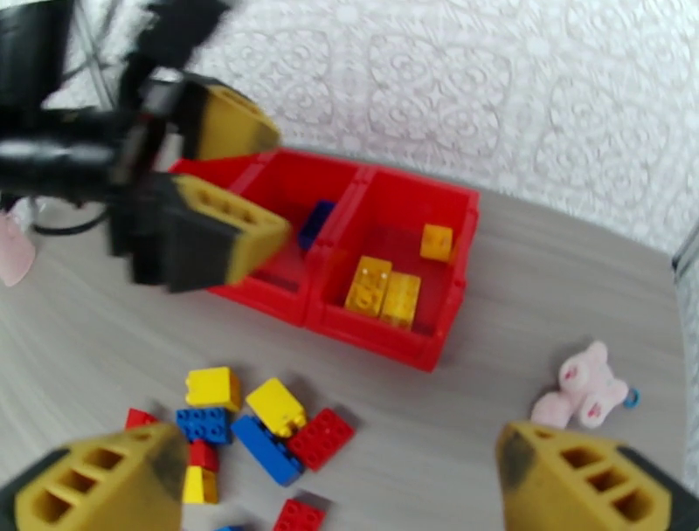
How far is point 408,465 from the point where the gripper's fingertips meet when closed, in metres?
0.216

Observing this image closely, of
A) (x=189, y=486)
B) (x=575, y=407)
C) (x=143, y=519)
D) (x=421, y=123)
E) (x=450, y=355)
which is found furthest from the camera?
(x=421, y=123)

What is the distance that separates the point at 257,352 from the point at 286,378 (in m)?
0.040

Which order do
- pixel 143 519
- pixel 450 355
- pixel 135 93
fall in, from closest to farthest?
pixel 143 519 < pixel 135 93 < pixel 450 355

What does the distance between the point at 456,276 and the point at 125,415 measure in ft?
1.124

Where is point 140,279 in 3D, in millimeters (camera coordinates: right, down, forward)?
(-106, 6, 167)

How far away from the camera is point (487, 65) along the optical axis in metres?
0.368

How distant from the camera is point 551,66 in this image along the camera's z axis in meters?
0.328

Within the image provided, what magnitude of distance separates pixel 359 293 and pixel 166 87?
0.247 m

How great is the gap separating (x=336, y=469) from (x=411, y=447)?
0.065 metres

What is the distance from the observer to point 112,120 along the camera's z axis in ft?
0.483

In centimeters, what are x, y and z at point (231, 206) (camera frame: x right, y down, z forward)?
(-5.2, -2.8, 16.0)

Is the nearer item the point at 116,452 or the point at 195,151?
the point at 116,452

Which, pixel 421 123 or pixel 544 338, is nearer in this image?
pixel 544 338

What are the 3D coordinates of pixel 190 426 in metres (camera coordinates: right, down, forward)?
(-0.134, 0.138, 0.274)

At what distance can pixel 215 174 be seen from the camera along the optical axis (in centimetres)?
47.5

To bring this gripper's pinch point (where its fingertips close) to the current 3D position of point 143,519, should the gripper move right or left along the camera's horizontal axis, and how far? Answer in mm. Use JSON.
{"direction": "left", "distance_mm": 50}

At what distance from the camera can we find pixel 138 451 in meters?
0.068

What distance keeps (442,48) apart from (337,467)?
0.465m

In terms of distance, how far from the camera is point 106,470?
0.065 meters

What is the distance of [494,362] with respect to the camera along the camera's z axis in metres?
0.320

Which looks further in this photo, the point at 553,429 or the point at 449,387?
the point at 449,387

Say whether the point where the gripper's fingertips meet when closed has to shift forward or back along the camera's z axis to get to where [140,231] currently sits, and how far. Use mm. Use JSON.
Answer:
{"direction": "forward", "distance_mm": 53}

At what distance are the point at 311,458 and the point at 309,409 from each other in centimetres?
5.2

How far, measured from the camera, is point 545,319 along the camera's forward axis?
1.127 feet

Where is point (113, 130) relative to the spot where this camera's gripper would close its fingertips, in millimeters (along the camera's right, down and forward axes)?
(-120, -119, 56)

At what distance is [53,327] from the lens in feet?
1.171
